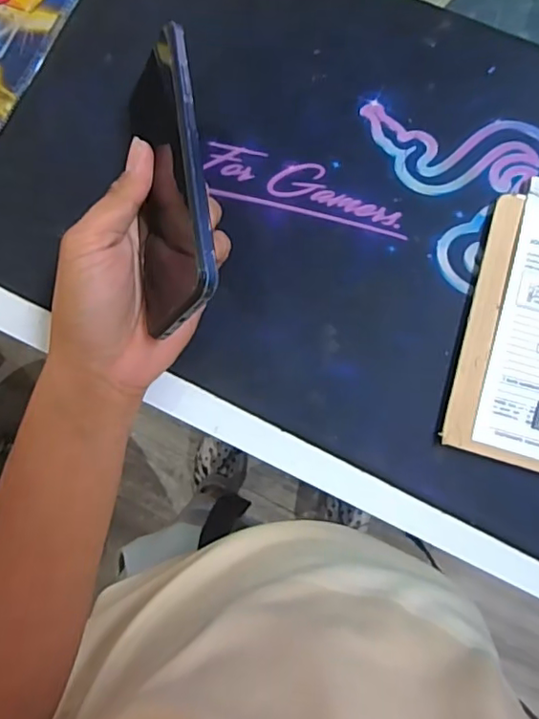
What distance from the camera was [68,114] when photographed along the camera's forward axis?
0.348 m

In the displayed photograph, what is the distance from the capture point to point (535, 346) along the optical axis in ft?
1.097

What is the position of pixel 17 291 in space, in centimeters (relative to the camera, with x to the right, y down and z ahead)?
(-16.1, -4.7, 34.2)

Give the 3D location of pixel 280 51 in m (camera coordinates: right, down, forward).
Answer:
(0.007, -0.212, 0.354)

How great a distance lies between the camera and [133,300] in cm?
30.1

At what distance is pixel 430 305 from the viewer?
34.6cm

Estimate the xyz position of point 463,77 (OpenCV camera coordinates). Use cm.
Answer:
(12.6, -18.7, 35.1)

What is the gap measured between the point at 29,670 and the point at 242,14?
1.406 feet

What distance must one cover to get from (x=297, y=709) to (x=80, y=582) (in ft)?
0.484

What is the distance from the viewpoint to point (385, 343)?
0.348 m

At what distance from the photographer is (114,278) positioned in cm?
28.4

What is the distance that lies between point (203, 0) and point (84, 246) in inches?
8.38

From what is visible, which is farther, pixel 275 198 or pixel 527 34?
pixel 527 34

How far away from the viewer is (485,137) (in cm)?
34.8

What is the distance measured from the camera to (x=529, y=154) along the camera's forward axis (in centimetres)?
35.0

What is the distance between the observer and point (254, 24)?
0.357 meters

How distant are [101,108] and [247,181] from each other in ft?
0.365

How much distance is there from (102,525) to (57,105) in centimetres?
27.1

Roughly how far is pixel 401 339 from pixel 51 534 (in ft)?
0.761
